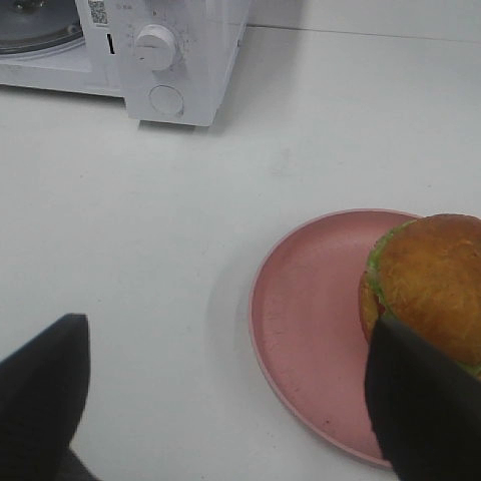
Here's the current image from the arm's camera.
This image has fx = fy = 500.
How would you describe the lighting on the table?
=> The table is lit fairly evenly, with only soft shadows.
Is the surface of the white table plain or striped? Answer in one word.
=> Plain
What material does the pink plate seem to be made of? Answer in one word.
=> Plastic
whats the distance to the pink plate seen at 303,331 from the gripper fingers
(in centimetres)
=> 26.5 cm
